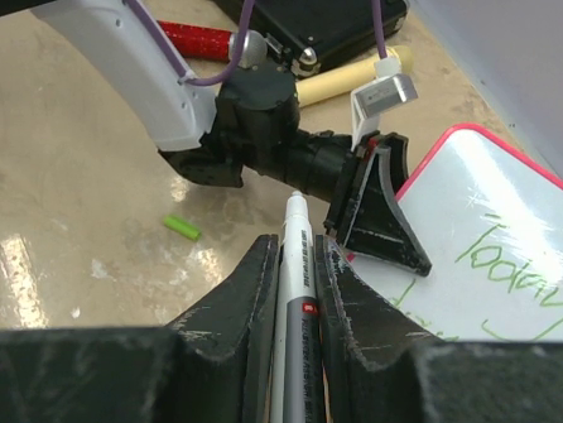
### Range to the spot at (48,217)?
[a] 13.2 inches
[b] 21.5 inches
b

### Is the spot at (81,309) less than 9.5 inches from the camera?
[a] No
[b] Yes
a

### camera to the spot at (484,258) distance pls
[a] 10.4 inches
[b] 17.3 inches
b

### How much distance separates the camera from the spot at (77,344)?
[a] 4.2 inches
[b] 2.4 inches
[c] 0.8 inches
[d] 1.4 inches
d

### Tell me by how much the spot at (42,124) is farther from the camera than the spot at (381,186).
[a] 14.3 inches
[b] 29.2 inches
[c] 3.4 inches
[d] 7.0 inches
d

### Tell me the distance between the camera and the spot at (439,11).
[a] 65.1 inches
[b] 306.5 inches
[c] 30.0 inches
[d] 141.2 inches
c

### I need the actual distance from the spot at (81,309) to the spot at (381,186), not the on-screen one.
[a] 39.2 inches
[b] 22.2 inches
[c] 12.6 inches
c

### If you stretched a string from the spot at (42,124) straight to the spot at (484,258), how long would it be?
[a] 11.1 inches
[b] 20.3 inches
b

